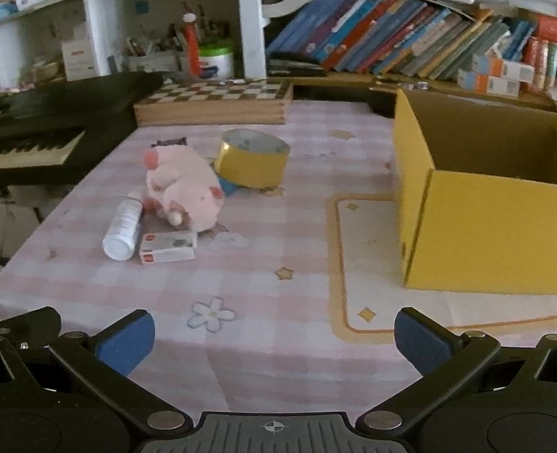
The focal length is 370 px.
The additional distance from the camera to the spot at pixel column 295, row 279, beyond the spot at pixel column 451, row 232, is six centimetres.
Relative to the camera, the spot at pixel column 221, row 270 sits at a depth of thirty-four centimetres.
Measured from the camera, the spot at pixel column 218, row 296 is thirty-two centimetres away.
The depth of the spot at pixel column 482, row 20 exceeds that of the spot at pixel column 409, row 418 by fifty-nine centimetres.
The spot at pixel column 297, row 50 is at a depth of seventy-six centimetres.
